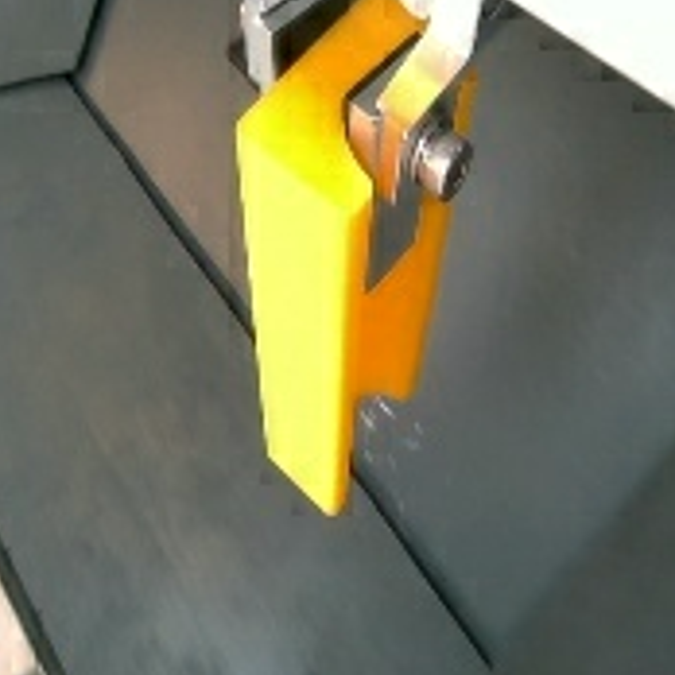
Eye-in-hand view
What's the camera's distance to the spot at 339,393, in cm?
15.0cm.
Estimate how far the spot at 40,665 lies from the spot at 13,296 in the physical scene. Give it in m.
0.208m.
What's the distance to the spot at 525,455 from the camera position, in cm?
36.2cm.
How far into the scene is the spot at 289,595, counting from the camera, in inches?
15.2in.
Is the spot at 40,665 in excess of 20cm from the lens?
Yes.
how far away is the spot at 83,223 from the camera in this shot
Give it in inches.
19.0in.
